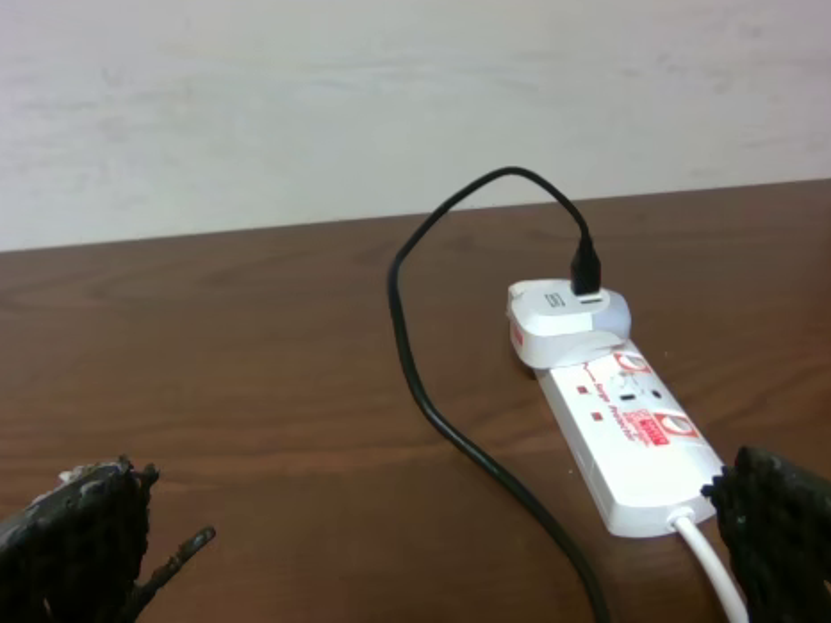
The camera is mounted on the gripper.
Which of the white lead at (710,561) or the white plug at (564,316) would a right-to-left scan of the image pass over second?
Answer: the white plug
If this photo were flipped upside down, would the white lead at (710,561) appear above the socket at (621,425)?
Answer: yes
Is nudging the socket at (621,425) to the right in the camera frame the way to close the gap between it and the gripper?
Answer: no
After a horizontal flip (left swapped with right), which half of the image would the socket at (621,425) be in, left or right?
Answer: left
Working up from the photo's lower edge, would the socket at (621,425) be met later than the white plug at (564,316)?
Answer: no
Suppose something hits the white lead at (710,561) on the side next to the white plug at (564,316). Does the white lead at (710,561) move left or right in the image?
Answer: right
